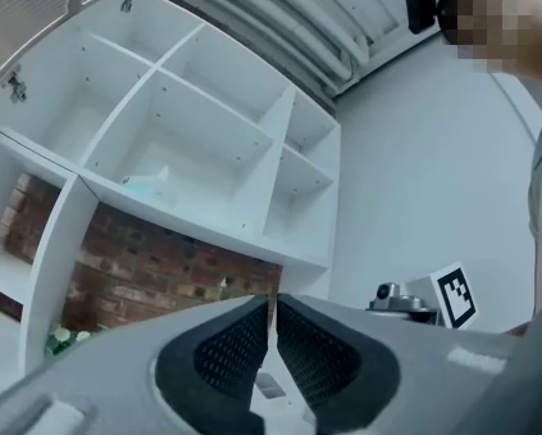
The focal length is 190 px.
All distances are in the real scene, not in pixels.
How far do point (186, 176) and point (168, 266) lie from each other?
12.45 inches

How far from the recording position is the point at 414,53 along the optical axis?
892mm

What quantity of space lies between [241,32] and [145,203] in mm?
1396

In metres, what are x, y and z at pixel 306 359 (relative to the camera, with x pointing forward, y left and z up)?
(0.083, -0.017, -0.069)

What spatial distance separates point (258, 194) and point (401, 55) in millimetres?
1588

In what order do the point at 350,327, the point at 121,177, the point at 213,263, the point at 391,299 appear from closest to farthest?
the point at 350,327 → the point at 391,299 → the point at 121,177 → the point at 213,263

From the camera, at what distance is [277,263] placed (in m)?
0.853

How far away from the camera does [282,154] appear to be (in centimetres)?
62.6

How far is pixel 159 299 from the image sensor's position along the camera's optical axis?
58.6cm

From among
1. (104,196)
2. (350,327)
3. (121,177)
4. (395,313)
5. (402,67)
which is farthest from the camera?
(402,67)

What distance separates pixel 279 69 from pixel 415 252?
1384 millimetres

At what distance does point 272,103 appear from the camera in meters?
0.765

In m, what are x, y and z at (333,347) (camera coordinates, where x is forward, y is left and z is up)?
(0.065, -0.023, -0.050)

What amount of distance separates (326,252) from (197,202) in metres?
0.473

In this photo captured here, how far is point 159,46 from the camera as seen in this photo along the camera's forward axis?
0.554m

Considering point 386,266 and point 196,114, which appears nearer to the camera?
point 196,114

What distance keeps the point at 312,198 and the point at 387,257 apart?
1.424 ft

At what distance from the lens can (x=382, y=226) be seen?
2.767 feet

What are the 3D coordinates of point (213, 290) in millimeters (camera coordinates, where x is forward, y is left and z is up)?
(698, 216, -276)

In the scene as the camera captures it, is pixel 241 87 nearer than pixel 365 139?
Yes

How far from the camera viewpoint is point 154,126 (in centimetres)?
58.3

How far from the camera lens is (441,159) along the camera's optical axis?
0.671 m
